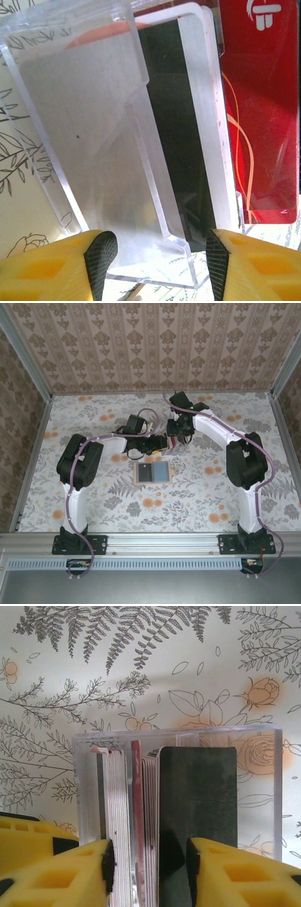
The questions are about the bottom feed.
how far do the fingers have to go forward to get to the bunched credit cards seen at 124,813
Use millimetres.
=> 25 mm along the approach axis.
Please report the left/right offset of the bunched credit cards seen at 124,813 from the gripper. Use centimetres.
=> Should be 1.2 cm to the left.
